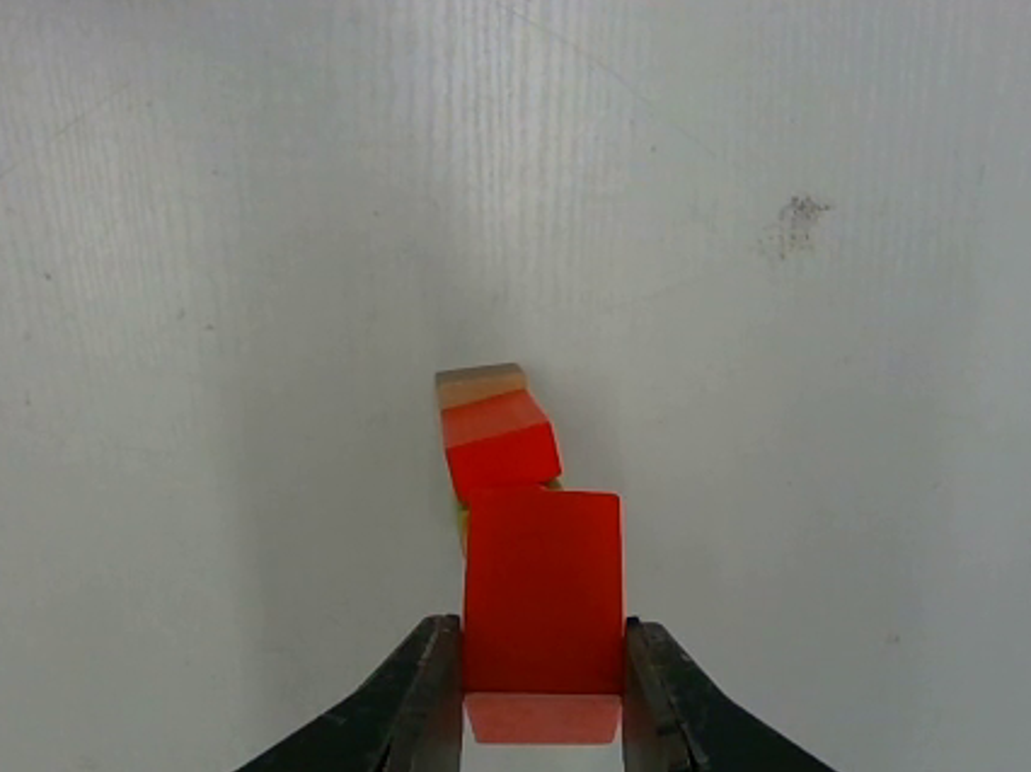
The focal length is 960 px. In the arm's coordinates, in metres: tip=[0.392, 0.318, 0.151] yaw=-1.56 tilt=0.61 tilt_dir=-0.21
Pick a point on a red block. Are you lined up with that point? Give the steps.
Red block: pixel (543, 586)
Going straight down, the gripper lands at: (541, 640)
Gap right in the picture ~ 0.000 m
Gap up in the picture ~ 0.008 m
Picture right, in the arm's axes = (cos(yaw), sin(yaw)) = (cos(-1.56), sin(-1.56)) = (0.011, -1.000)
Picture up, in the arm's axes = (-sin(yaw), cos(yaw)) = (1.000, 0.011)
Move = gap right * picture right + gap up * picture up = 0.000 * (0.011, -1.000) + 0.008 * (1.000, 0.011) = (0.008, 0.000) m
New position = tip + move = (0.392, 0.318) + (0.008, 0.000) = (0.400, 0.318) m
Distance to move = sqrt(0.008**2 + 0.000**2) = 0.008 m
Lined up (within 0.02 m)? 0.008 < 0.02, so yes
